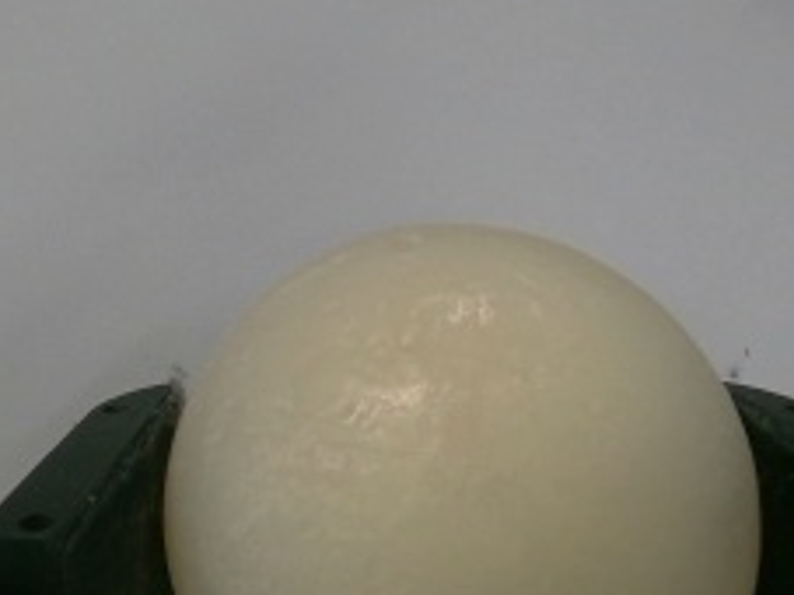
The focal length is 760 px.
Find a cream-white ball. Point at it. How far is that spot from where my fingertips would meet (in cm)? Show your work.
Where the fingertips would meet: pixel (428, 439), depth ≈ 11.4 cm
Cream-white ball: pixel (463, 516), depth ≈ 7.1 cm
Forward = object depth - fingertip depth = 7.1 - 11.4 = -4.3 cm
Right of the fingertips ≈ 0.0 cm
Down from the fingertips ≈ 0.4 cm
Distance = √(forward² + right² + down²) = √((-4.3)² + 0.0² + 0.4²) = 4.3 cm
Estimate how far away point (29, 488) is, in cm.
7.3
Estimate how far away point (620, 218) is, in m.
0.16
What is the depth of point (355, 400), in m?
0.07
